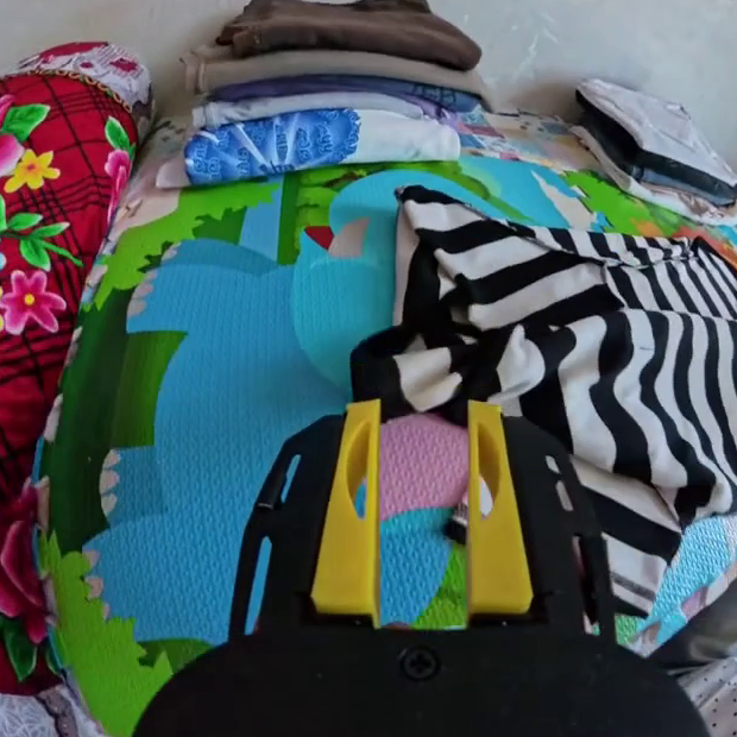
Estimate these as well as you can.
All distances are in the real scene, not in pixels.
(1) How far would I have to move to get from the spot at pixel (540, 208) to the spot at pixel (184, 622) in a straight line?
Solution: 66.8 cm
(2) How far would I have to move to get from the spot at pixel (648, 567) to the spot at pixel (215, 497) in a straight line?
Solution: 37.8 cm
(3) How far would I have to move to get from the spot at pixel (554, 365) to the spot at pixel (627, 169) in a straight line?
Solution: 65.2 cm
(4) Please tell me the depth of the spot at pixel (627, 169) as seen from the camera.
Solution: 51.4 cm
(5) So how far away from us is the spot at pixel (176, 145) in this picture?
Solution: 53.5 cm
(6) the depth at the spot at pixel (554, 365)?
Solution: 24.4 cm
(7) Estimate how far from the lens the spot at pixel (215, 497) is.
Solution: 24.3 cm
(8) Depth-wise, which is further back, the spot at pixel (648, 567) or the spot at pixel (540, 208)?
Solution: The spot at pixel (540, 208)
